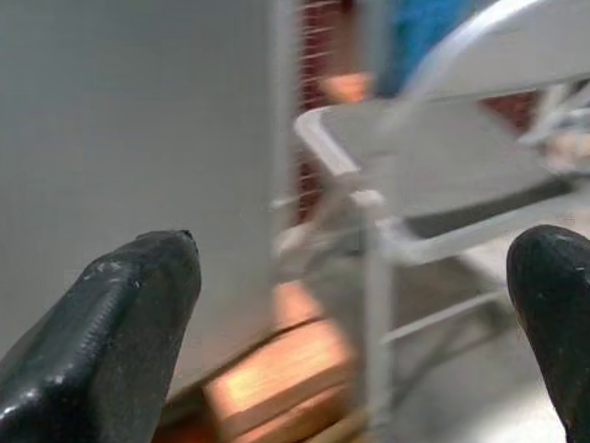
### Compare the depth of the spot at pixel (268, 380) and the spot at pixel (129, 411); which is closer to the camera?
The closer one is the spot at pixel (129, 411).

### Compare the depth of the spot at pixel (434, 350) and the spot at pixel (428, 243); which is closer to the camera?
The closer one is the spot at pixel (428, 243).

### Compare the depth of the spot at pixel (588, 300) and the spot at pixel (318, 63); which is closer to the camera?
The closer one is the spot at pixel (588, 300).

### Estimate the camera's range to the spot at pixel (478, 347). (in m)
Close to 1.020 m.

